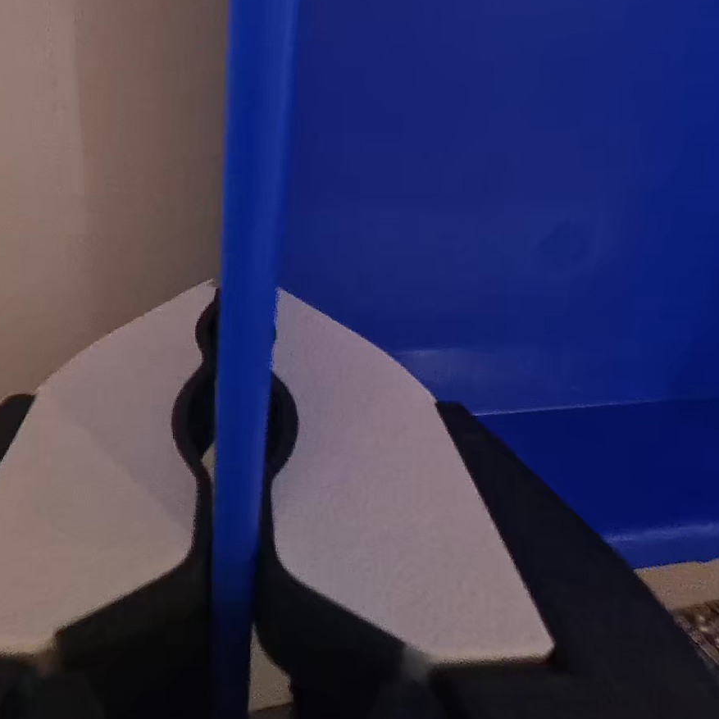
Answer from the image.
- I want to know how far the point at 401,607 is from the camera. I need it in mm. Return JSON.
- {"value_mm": 70}
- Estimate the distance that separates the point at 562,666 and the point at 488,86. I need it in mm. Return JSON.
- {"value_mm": 127}
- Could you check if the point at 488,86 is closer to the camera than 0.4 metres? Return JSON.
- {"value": true}
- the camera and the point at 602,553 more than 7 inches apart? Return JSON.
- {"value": false}
